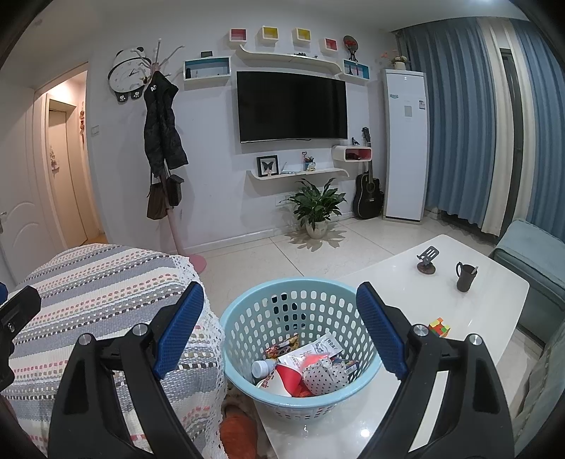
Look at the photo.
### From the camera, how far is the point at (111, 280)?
29.8 cm

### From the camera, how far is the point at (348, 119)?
199.7 cm

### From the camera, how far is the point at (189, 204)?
169.9 cm

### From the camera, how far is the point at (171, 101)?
107.9 cm

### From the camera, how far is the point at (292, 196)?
202.4 cm

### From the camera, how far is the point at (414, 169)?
195.3 cm

